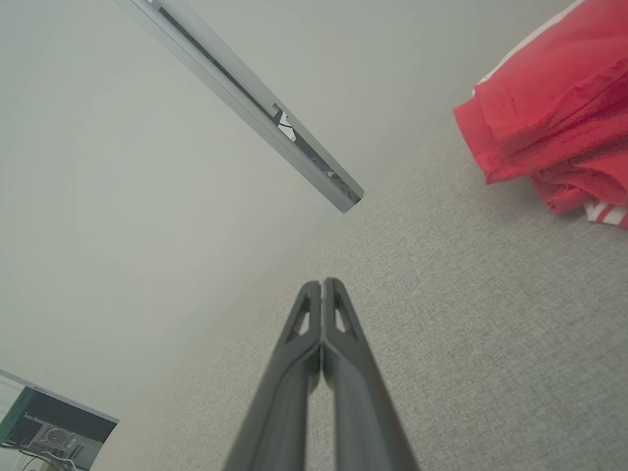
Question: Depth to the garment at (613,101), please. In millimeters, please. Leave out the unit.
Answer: 171

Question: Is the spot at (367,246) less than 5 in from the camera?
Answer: No

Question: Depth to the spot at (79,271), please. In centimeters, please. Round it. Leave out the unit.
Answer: 76

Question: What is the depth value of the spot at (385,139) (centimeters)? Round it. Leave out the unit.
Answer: 68

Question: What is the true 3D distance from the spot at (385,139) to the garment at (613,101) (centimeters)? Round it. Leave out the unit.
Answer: 52

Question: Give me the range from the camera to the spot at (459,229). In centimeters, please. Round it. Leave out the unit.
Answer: 26

